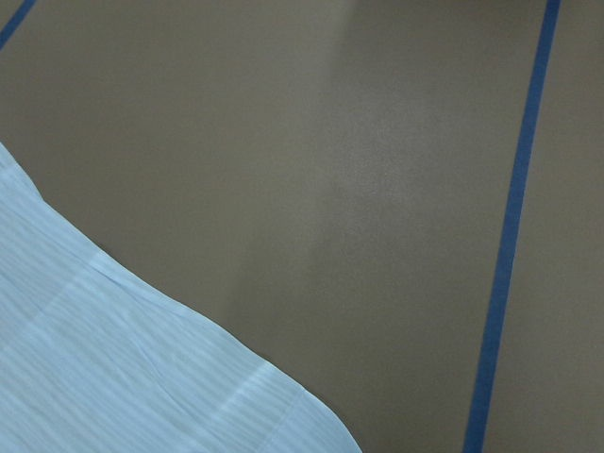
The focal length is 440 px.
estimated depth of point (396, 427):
9 inches.
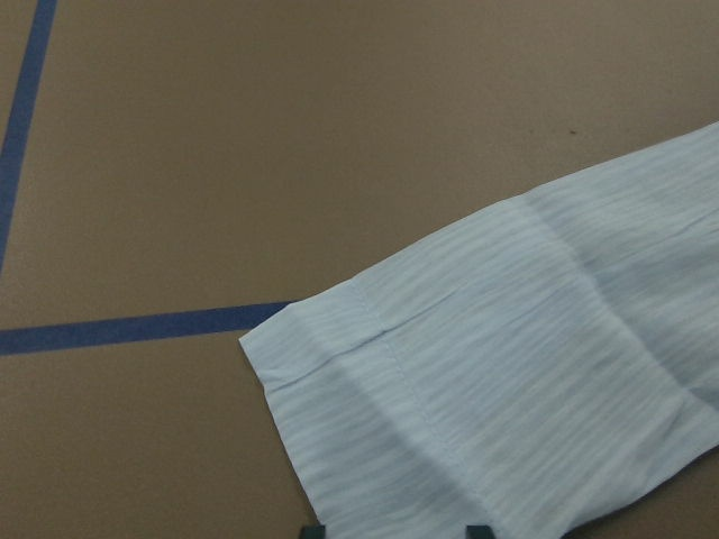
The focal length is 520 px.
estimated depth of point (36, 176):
9 inches.
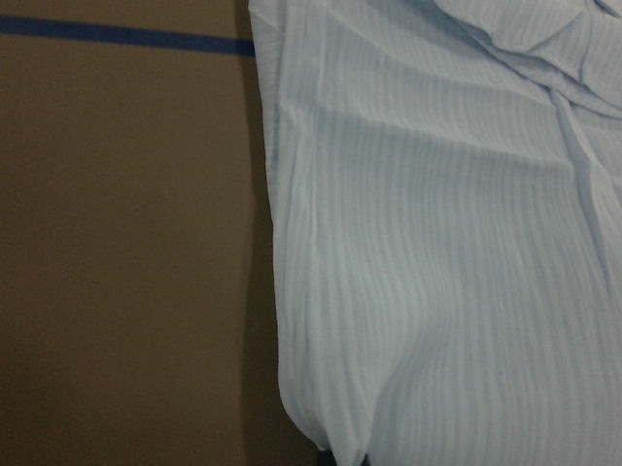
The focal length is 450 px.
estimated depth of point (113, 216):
7 inches.
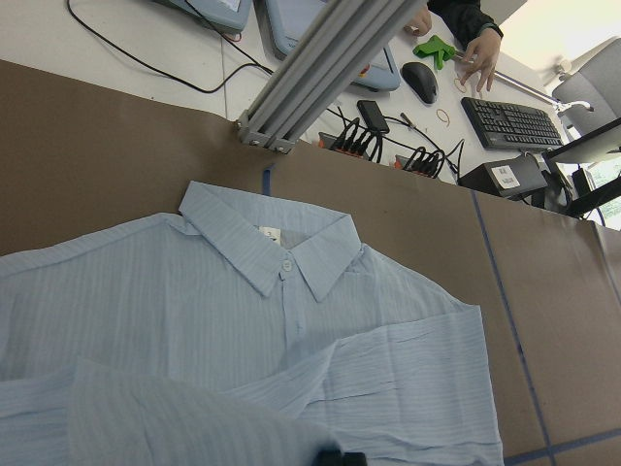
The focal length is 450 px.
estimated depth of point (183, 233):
17 inches.
